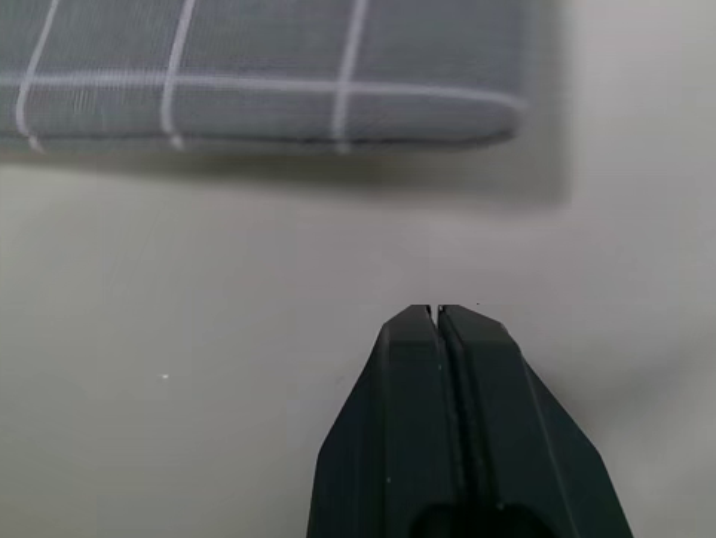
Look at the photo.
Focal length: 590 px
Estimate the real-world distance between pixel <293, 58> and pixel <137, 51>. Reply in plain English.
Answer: The actual distance between pixel <293, 58> and pixel <137, 51> is close to 36 mm.
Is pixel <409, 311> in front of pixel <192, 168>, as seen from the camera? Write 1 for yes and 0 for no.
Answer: 1
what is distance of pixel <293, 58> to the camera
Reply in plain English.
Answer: From the lens, pixel <293, 58> is about 119 mm away.
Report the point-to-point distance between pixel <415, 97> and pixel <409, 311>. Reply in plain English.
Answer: Straight-line distance, pixel <415, 97> to pixel <409, 311>: 47 mm.
